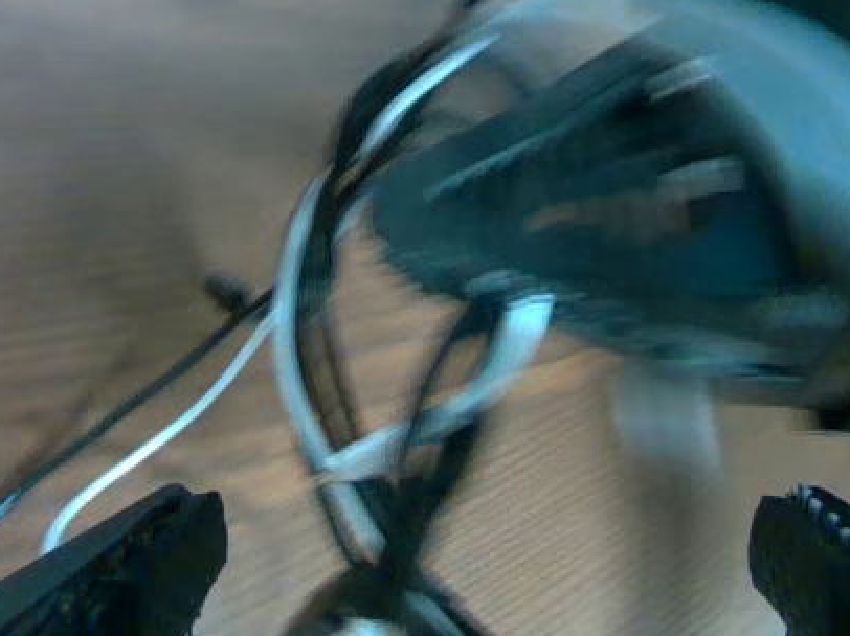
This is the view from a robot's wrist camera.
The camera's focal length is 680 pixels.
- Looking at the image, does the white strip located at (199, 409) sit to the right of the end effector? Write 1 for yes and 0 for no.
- 0
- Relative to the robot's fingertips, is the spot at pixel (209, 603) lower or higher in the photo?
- lower
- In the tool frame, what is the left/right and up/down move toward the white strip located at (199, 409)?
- left 11.7 centimetres, down 9.0 centimetres
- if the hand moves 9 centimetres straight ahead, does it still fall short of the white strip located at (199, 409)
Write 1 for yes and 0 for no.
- 1
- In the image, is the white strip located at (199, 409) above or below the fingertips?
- above
